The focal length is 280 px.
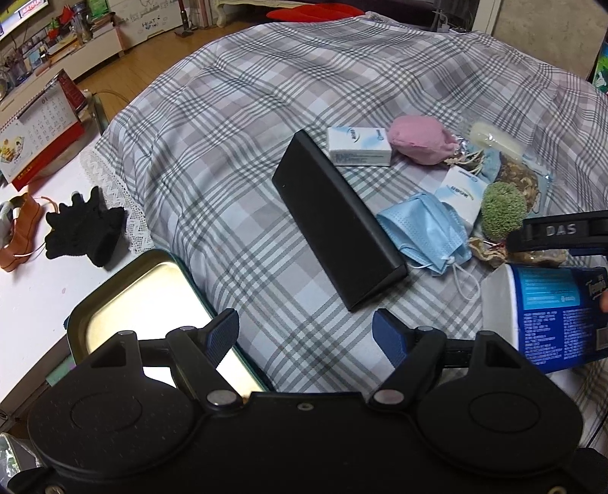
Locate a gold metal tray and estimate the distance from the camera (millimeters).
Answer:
(152, 289), 325 millimeters

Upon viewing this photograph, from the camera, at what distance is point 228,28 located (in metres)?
1.588

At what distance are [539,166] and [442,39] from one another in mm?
355

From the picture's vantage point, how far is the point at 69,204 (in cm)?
42.7

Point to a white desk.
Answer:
[34,289]

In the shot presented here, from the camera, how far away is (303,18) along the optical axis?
2.670 ft

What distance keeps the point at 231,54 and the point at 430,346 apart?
569 mm

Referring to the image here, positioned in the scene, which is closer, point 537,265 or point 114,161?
point 537,265

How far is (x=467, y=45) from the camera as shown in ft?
1.434

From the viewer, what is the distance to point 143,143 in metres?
0.383

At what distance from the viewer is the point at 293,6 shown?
1.129 meters

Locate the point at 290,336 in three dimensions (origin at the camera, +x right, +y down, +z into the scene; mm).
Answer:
(-15, 78, 243)

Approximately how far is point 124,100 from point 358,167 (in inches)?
60.37

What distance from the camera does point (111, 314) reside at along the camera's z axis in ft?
1.011

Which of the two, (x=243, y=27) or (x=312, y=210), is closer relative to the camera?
(x=312, y=210)

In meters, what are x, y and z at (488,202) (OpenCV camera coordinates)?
(0.173, -0.044, 0.229)

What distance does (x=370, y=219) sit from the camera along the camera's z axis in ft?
0.689

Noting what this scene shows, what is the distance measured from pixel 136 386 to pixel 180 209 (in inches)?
11.51

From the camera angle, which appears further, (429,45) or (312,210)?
(429,45)
